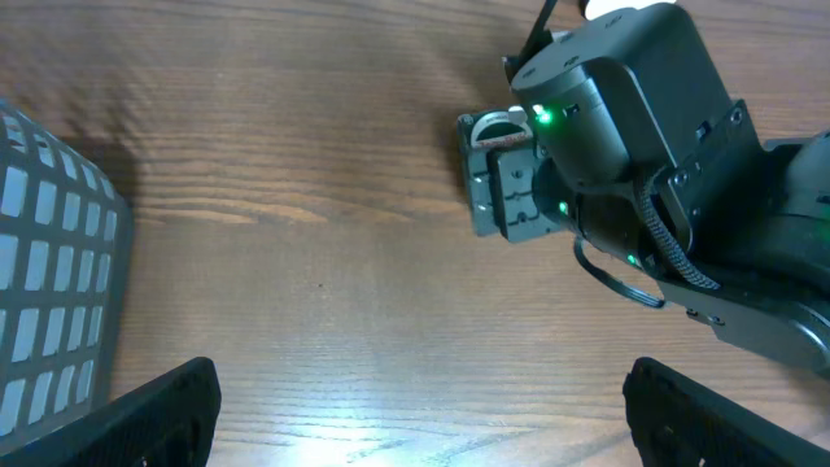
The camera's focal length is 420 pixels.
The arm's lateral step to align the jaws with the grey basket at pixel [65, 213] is 21 centimetres left.
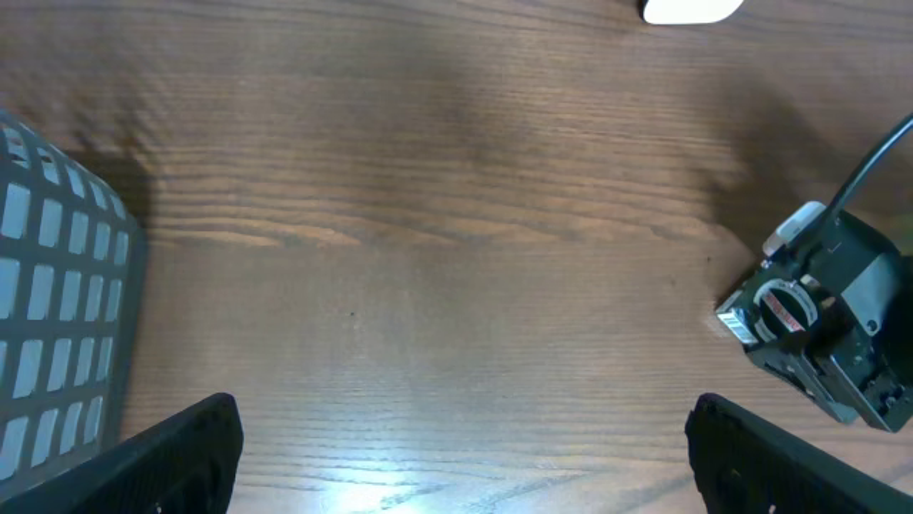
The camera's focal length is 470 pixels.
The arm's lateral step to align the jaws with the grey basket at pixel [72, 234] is 21 centimetres left.
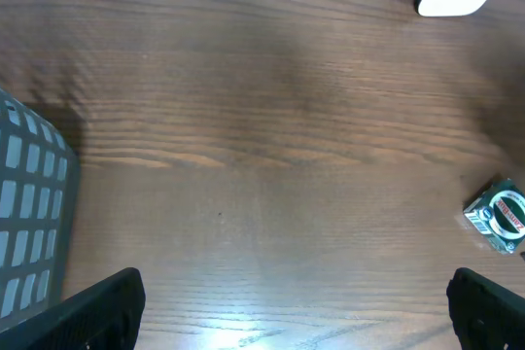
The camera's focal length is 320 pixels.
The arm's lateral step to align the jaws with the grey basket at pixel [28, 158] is 21 centimetres left.
